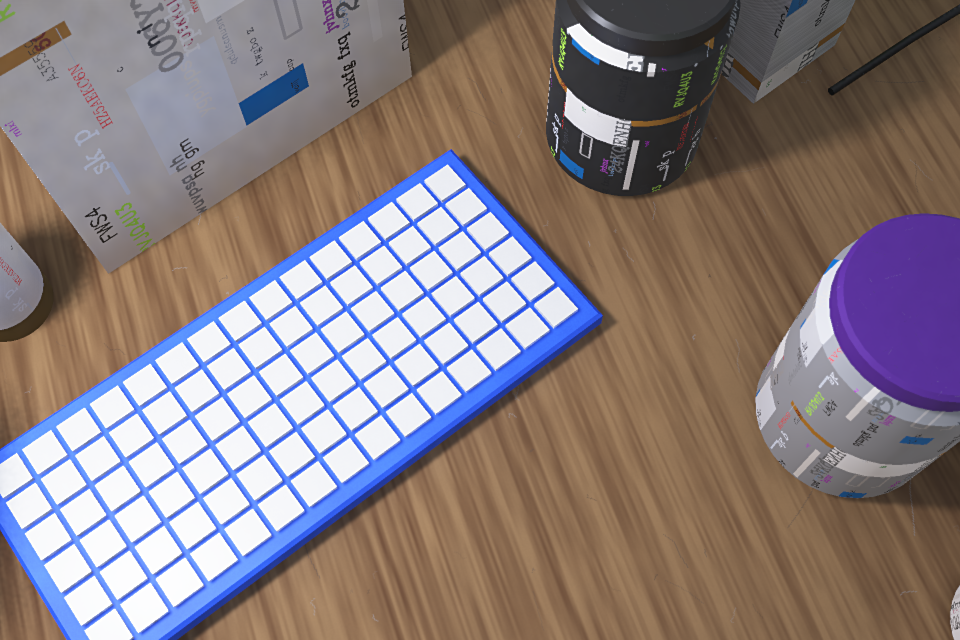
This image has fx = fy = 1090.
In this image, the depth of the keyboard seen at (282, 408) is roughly 0.544 m.
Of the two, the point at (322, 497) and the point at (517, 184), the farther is the point at (517, 184).
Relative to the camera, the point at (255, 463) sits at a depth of 0.529 m.
